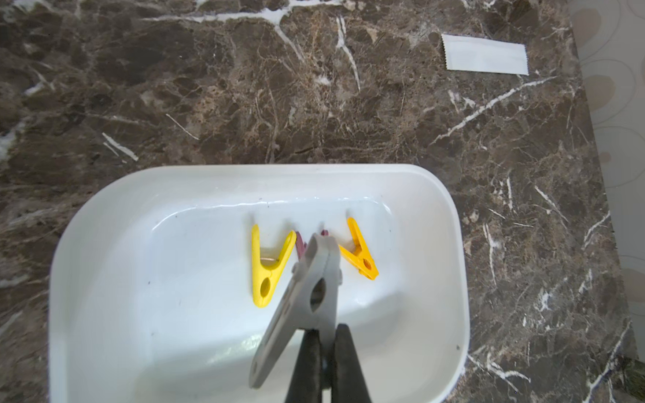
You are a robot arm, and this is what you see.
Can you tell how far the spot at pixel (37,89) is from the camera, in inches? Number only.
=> 6.3
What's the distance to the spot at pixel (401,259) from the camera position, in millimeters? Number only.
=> 243
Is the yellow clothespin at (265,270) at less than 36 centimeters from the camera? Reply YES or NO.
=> YES
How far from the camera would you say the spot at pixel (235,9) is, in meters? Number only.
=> 0.207
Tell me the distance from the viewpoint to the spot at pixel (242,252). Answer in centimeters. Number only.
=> 19.2
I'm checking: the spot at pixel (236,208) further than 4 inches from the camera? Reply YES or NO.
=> YES
